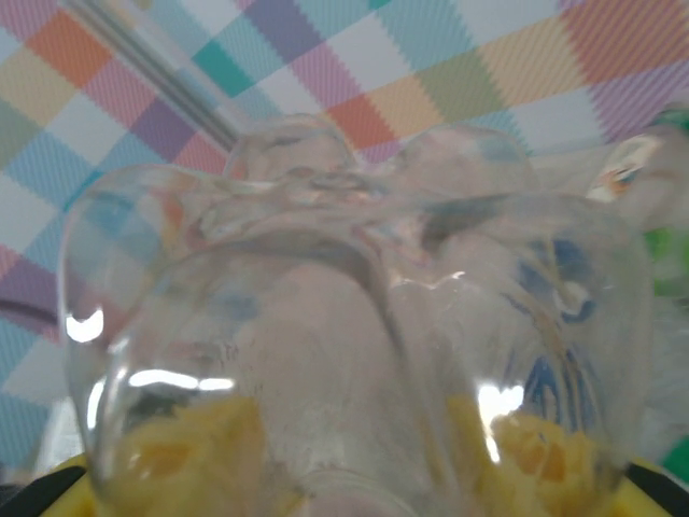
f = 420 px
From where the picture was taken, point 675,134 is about 15 inches away.
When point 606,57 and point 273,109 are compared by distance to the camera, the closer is point 606,57.
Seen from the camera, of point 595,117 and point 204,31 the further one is point 204,31.
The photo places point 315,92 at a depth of 25 inches.
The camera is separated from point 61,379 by 25 inches.
